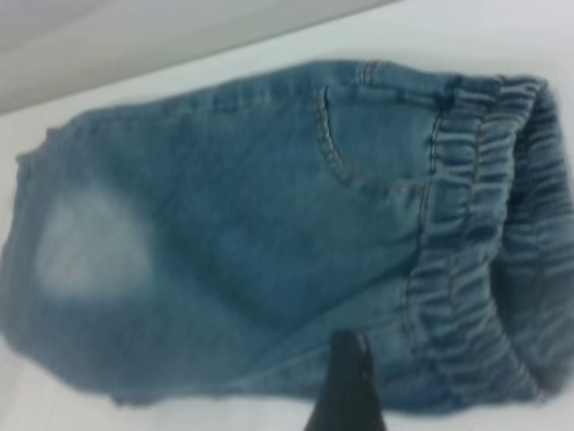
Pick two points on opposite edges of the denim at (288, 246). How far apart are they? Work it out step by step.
True size ≈ 21.2 cm
Edge pixels: (284, 395), (294, 67)
Apparent size = √((294 − 284)² + (395 − 67)²) = 328 px
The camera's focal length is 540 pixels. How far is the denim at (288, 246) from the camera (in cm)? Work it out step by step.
Depth = focal length × true size / apparent size = 540 × 21.2 / 328 = 34.9 cm
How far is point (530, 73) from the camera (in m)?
0.290
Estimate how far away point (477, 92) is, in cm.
29.1
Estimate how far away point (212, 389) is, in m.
0.355
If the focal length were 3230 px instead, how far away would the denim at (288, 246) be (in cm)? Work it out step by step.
Depth = focal length × true size / apparent size = 3230 × 21.2 / 328 = 208.8 cm
